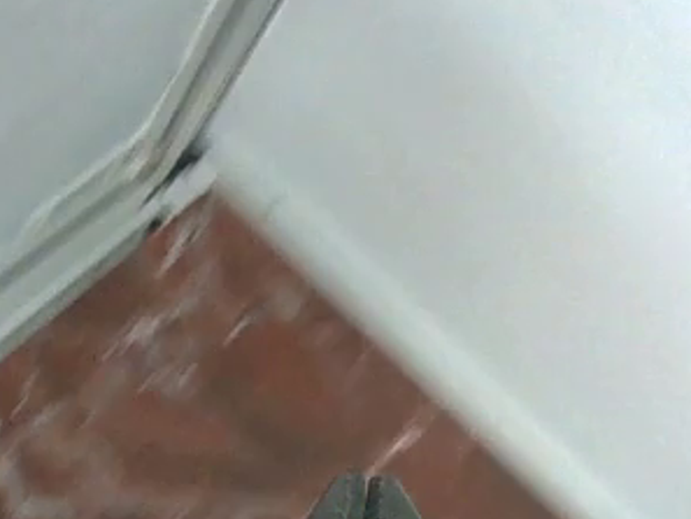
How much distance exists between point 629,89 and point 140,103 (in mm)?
305

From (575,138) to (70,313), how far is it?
0.32 m

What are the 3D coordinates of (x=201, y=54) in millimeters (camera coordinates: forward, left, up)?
(606, 92, 129)

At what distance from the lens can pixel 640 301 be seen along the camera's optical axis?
1.845ft

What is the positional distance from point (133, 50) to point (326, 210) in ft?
0.63

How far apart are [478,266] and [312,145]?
140mm

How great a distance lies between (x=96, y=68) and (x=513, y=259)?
27.9 centimetres

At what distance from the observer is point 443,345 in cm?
67.0

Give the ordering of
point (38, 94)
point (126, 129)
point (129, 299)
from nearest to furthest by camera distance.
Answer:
point (38, 94) < point (129, 299) < point (126, 129)

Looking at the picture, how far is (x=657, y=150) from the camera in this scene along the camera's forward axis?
0.51 m

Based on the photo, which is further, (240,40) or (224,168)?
(224,168)

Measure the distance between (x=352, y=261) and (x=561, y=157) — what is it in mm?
190

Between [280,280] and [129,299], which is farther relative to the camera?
[280,280]

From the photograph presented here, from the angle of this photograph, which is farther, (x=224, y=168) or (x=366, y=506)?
(x=224, y=168)

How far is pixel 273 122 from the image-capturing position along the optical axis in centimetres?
64.5

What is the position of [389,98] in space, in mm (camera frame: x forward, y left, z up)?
(581, -28, 98)

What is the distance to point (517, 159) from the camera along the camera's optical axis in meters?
0.56

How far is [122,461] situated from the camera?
52.4 centimetres

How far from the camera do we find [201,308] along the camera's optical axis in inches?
23.77

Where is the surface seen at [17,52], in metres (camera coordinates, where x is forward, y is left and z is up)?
(0.413, 0.143, 0.089)

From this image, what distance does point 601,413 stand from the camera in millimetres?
629

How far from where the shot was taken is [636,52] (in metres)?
0.48

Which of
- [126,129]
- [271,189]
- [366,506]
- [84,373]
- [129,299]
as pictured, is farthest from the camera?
[271,189]
